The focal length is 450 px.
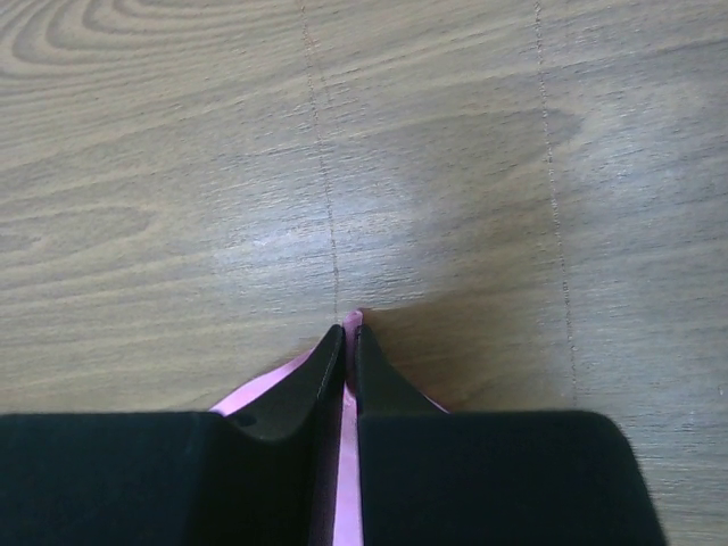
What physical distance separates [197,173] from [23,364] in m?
0.14

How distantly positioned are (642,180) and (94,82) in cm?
19.1

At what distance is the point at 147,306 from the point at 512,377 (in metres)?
0.14

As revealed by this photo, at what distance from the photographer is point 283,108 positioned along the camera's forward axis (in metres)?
0.15

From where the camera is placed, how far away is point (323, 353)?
0.385 feet

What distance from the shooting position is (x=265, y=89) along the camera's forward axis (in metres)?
0.15

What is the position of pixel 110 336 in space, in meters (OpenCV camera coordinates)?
(-0.110, 0.026, 0.191)

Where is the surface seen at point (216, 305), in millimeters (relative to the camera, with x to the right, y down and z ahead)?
(-57, 11, 170)

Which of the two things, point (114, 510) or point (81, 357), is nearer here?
point (114, 510)

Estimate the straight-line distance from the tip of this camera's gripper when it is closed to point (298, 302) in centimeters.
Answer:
2.3

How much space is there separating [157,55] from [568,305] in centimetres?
16.2

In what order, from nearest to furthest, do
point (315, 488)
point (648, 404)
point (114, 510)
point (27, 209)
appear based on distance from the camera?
point (114, 510), point (315, 488), point (648, 404), point (27, 209)

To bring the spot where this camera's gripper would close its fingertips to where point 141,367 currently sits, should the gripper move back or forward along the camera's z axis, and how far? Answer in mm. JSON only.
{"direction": "forward", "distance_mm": 39}

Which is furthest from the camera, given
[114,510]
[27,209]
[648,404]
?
[27,209]

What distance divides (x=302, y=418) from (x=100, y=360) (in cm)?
16.1

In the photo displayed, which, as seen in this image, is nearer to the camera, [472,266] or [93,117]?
[472,266]

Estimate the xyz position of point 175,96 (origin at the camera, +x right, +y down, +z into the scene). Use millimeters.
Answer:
(-69, -64, 159)

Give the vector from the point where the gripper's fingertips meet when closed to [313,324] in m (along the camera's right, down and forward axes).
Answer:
(-0.013, -0.002, 0.009)

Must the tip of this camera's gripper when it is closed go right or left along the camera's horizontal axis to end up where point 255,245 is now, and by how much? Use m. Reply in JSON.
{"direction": "left", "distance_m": 0.034}

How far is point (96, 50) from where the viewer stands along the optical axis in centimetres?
16.6

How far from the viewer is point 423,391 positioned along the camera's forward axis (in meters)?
0.15

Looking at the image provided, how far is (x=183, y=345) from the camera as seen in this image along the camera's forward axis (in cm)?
17.8

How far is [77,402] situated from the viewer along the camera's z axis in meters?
0.20

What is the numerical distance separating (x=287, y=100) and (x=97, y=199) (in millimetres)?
93

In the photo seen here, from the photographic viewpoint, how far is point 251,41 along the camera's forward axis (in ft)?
0.48

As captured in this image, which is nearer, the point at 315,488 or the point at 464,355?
the point at 315,488

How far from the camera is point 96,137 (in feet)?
0.57
